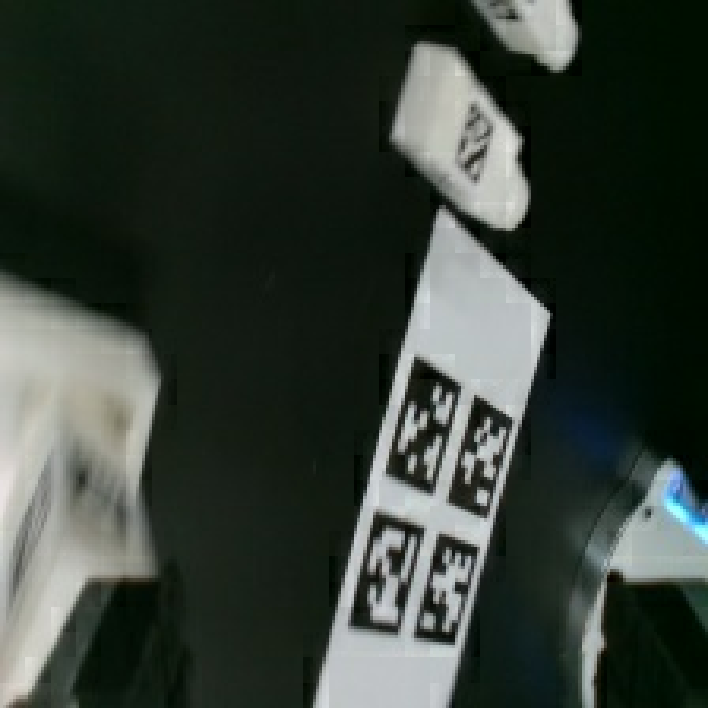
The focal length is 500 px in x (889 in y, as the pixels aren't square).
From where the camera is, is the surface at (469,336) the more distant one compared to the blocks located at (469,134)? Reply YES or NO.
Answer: YES.
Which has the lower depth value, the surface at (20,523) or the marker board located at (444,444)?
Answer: surface at (20,523)
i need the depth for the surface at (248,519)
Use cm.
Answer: 27.0
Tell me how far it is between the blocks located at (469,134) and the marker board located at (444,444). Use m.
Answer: 0.128
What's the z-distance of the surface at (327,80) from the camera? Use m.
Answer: 0.248
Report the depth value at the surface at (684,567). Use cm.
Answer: 51.7
